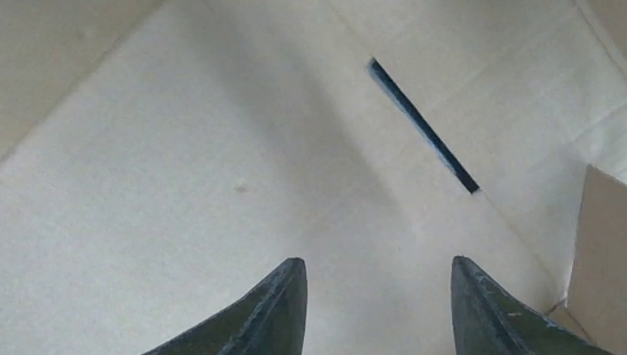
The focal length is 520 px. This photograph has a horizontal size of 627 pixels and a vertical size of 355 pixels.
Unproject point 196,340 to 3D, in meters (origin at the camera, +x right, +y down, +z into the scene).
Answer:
(-0.020, 0.028, 0.090)

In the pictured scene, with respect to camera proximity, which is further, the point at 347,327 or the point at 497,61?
the point at 347,327

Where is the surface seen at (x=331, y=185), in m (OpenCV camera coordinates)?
(0.008, 0.003, 0.201)

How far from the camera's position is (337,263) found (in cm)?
20.8

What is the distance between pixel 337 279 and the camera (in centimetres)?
20.9

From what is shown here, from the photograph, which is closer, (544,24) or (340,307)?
(544,24)

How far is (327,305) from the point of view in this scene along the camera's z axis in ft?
0.695

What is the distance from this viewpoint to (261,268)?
8.24 inches

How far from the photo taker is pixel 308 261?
0.682ft

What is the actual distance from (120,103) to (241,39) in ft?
0.161

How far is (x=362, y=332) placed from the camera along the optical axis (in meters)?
0.214

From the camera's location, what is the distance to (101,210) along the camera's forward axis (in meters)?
0.206

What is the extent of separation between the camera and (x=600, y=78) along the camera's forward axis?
188 mm

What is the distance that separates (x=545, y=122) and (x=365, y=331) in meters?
0.113

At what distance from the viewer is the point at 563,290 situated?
0.679 feet

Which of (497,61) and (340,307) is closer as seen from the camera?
(497,61)

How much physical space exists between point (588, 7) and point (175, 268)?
0.606 ft

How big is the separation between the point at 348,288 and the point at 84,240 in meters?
0.104

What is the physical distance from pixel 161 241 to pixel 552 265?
15.9 cm

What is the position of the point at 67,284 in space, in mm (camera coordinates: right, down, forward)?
(-95, 42, 213)

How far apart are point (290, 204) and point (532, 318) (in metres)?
0.123
